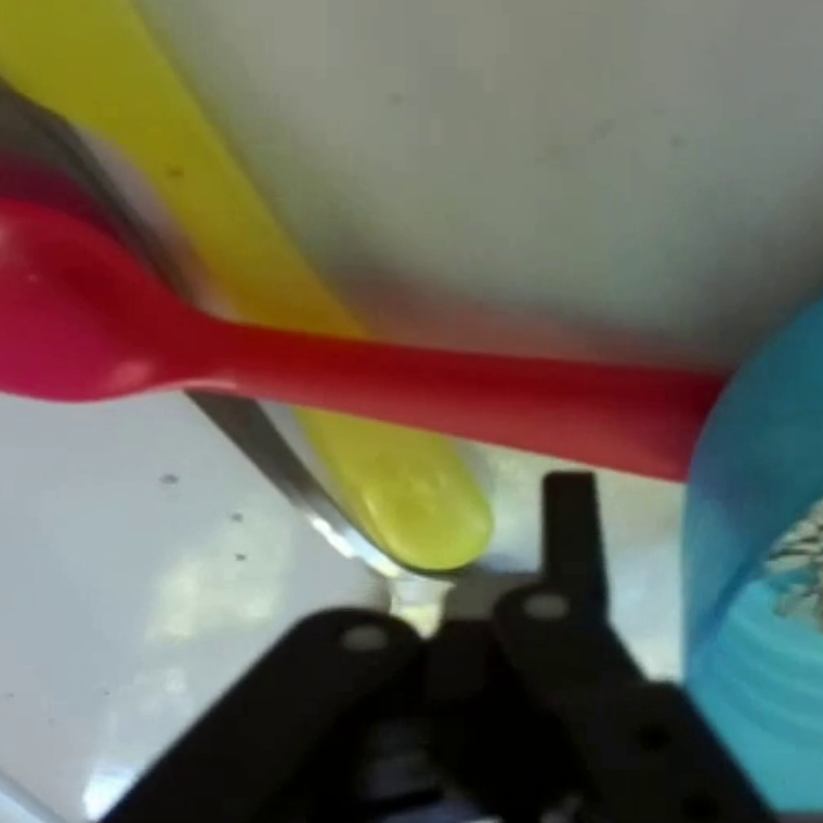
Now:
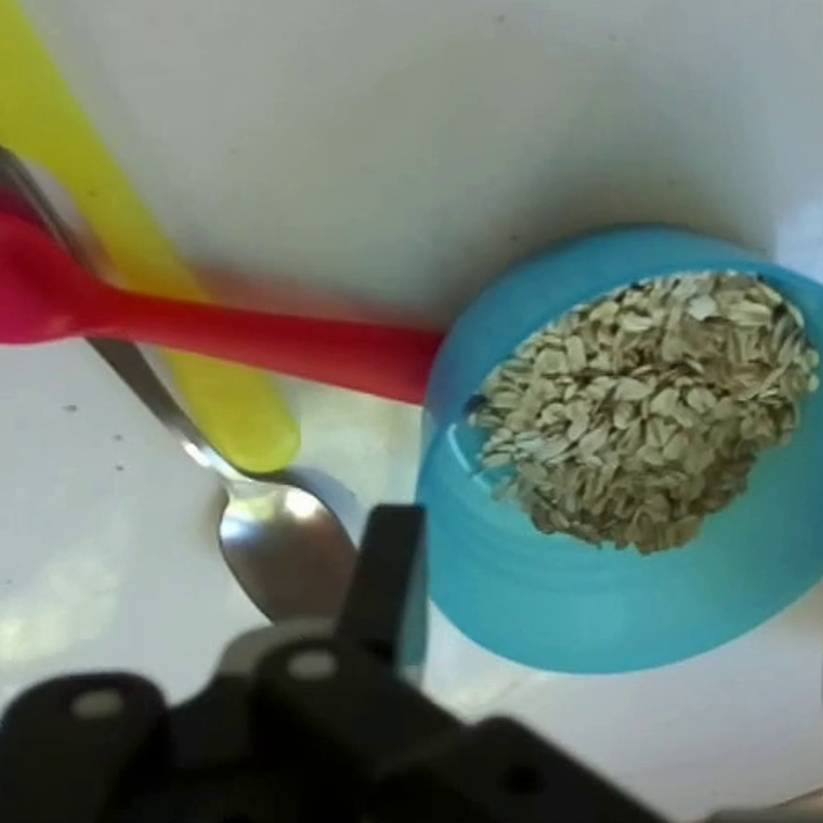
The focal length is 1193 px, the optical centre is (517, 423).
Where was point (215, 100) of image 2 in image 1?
[365, 15]
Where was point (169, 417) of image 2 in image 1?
[304, 494]
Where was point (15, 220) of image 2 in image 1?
[65, 218]
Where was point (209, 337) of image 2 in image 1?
[363, 390]
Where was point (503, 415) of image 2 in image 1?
[811, 507]
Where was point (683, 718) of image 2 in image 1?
out of view
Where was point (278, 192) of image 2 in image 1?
[465, 163]
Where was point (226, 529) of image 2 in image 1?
hidden
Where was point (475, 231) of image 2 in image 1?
[775, 218]
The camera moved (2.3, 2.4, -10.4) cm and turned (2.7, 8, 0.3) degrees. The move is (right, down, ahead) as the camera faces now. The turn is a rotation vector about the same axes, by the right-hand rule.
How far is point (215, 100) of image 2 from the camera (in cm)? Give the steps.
In image 1: (365, 15)
Lens distortion: small
With the camera's turn undone = (365, 15) rotated by (-2.7, -8, -0.3) degrees = (193, 68)
Shift in y = 68 − 100 = -32 px
Pixels from centre = 68 − 423 = -355 px
Depth = (focal length × move down − pixels from centre × move ahead) ÷ shift = (1193 × 2.4 − (-355) × (-10.4)) ÷ (-32) = (2863.2 − 3692) ÷ (-32) = -828.8 ÷ (-32) = 25.9 cm
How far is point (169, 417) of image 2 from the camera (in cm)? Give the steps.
In image 1: (304, 494)
Lens distortion: small
With the camera's turn undone = (304, 494) rotated by (-2.7, -8, -0.3) degrees = (126, 556)
Shift in y = 556 − 417 = 139 px
Pixels from centre = 556 − 423 = 133 px
Depth = (focal length × move down − pixels from centre × move ahead) ÷ shift = (1193 × 2.4 − 133 × (-10.4)) ÷ 139 = (2863.2 − (-1383.2)) ÷ 139 = 4246.4 ÷ 139 = 30.5 cm
